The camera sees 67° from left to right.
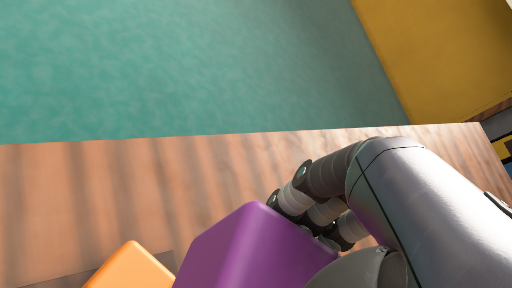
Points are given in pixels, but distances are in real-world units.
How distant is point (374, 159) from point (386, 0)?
2673 mm

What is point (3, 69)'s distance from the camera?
1.196 m

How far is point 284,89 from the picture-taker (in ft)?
6.208

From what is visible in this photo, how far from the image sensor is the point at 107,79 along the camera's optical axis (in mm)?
1379

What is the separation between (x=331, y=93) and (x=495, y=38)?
2.899 ft

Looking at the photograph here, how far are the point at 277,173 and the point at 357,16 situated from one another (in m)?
2.368

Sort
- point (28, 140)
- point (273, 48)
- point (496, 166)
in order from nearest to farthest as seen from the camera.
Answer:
point (496, 166)
point (28, 140)
point (273, 48)

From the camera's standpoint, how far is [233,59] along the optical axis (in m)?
1.789

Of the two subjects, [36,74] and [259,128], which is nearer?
[36,74]

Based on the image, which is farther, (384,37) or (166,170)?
(384,37)

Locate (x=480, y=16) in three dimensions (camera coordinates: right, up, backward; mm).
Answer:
(1195, 679, -2065)

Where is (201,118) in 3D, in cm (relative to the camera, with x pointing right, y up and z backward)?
(-21.5, 10.1, -153.2)

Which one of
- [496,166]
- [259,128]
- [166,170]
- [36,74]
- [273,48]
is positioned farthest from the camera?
[273,48]

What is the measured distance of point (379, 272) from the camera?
9.4cm

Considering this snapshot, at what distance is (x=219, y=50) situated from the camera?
5.789ft

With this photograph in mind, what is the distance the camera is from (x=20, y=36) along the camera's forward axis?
4.180 feet

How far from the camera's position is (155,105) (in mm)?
1441

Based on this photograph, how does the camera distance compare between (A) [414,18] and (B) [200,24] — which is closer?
(B) [200,24]

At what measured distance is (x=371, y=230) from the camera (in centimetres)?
11.4

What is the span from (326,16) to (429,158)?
249.2 centimetres

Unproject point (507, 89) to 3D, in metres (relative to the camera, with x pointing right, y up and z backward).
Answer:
(1.286, 0.279, -1.984)

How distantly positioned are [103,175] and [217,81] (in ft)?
4.117

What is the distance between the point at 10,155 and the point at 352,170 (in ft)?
1.319
